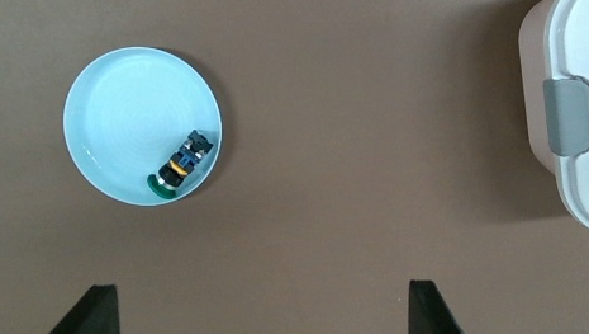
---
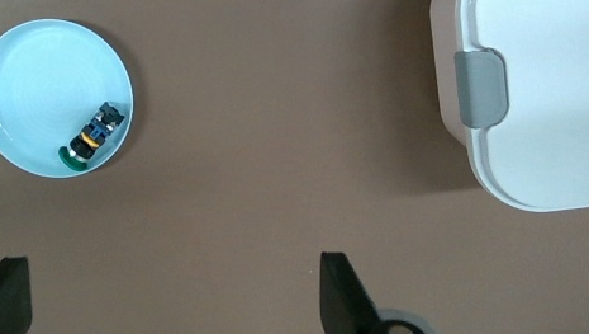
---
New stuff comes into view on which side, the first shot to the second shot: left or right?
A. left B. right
B
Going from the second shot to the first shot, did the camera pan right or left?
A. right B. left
B
